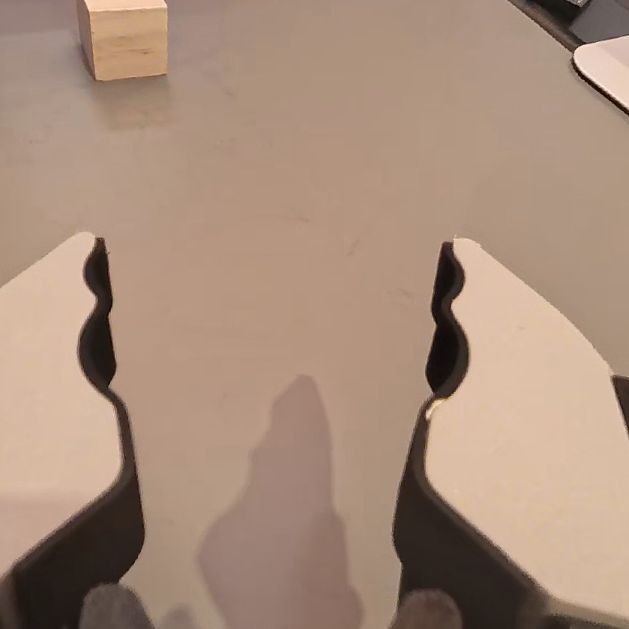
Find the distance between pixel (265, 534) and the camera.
about 194mm
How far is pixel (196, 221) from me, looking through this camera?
about 263mm
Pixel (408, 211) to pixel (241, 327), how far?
about 109mm
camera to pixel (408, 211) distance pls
about 294mm
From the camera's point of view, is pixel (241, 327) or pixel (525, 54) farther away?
pixel (525, 54)
